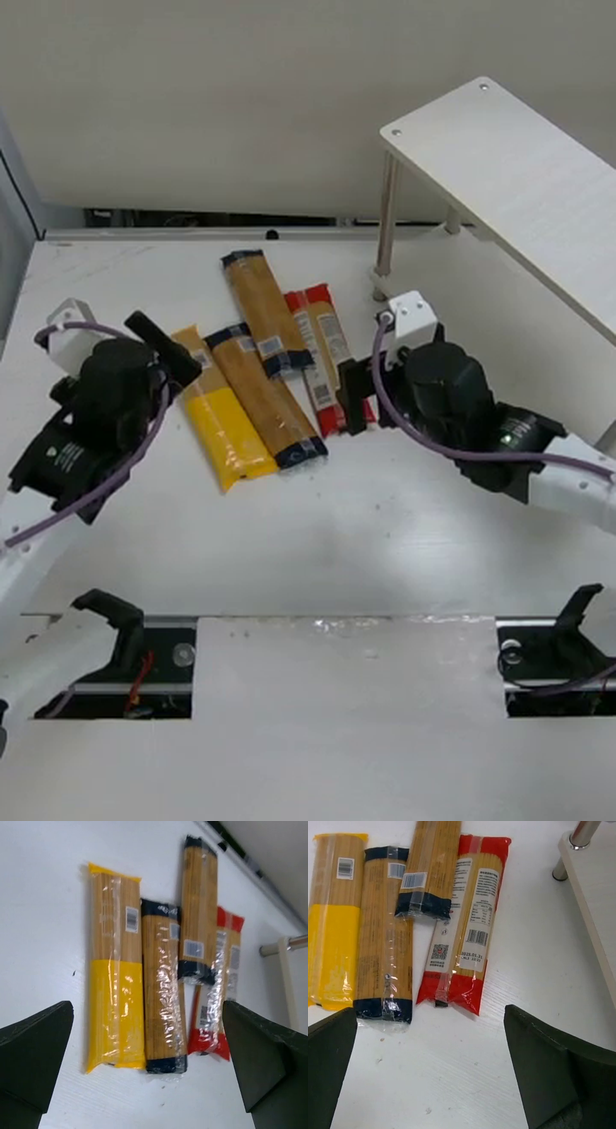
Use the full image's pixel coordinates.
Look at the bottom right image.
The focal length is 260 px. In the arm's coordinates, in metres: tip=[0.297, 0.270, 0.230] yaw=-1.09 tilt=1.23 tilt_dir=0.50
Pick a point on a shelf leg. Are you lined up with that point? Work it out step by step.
Shelf leg: pixel (574, 840)
Spot straight below the gripper: (445, 1045)
Offset right in the image ≈ 0.178 m
Offset up in the image ≈ 0.251 m
Image right, in the arm's axes = (cos(yaw), sin(yaw)) = (cos(-1.09), sin(-1.09)) = (0.462, -0.887)
Image up, in the arm's axes = (-sin(yaw), cos(yaw)) = (0.887, 0.462)
Move = offset right × image right + offset up × image up = 0.178 × (0.462, -0.887) + 0.251 × (0.887, 0.462) = (0.305, -0.042) m
New position = tip + move = (0.297, 0.270) + (0.305, -0.042) = (0.602, 0.228) m
Length of the move = √(0.305² + (-0.042)²) = 0.308 m
Lined up (within 0.02 m)? 0.308 ≥ 0.02, so no
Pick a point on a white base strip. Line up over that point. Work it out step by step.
White base strip: pixel (606, 951)
Spot straight below the gripper: (445, 1045)
Offset right in the image ≈ 0.193 m
Offset up in the image ≈ 0.097 m
Image right, in the arm's axes = (cos(yaw), sin(yaw)) = (cos(-1.09), sin(-1.09)) = (0.462, -0.887)
Image up, in the arm's axes = (-sin(yaw), cos(yaw)) = (0.887, 0.462)
Move = offset right × image right + offset up × image up = 0.193 × (0.462, -0.887) + 0.097 × (0.887, 0.462) = (0.175, -0.126) m
New position = tip + move = (0.297, 0.270) + (0.175, -0.126) = (0.472, 0.144) m
Length of the move = √(0.175² + (-0.126)²) = 0.216 m
Lined up already (within 0.02 m)? 0.216 ≥ 0.02, so no
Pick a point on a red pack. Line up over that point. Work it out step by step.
Red pack: pixel (467, 918)
Spot straight below the gripper: (445, 1045)
Offset right in the image ≈ 0.035 m
Offset up in the image ≈ 0.171 m
Image right, in the arm's axes = (cos(yaw), sin(yaw)) = (cos(-1.09), sin(-1.09)) = (0.462, -0.887)
Image up, in the arm's axes = (-sin(yaw), cos(yaw)) = (0.887, 0.462)
Move = offset right × image right + offset up × image up = 0.035 × (0.462, -0.887) + 0.171 × (0.887, 0.462) = (0.168, 0.048) m
New position = tip + move = (0.297, 0.270) + (0.168, 0.048) = (0.465, 0.318) m
Length of the move = √(0.168² + 0.048²) = 0.175 m
Lined up already (within 0.02 m)? 0.175 ≥ 0.02, so no
